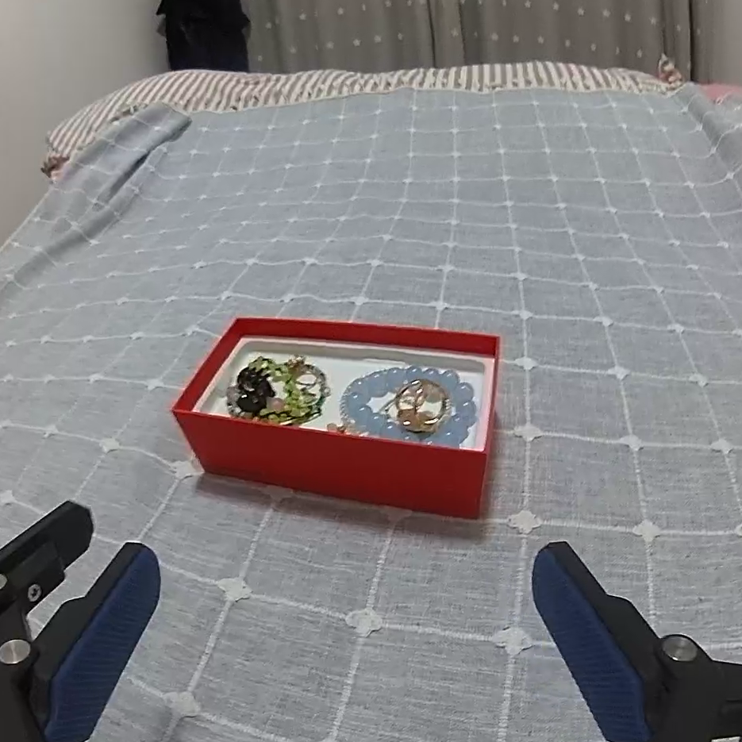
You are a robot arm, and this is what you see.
[request] Which thirds line would the dark garment at pixel 202,12 have to cross the centre of the frame to reach: right or left?
[1] left
[2] right
[reply] [2]
[request] Would you need to add to the dark garment at pixel 202,12's x-coordinate to reach the centre's x?
[1] yes
[2] no
[reply] [1]
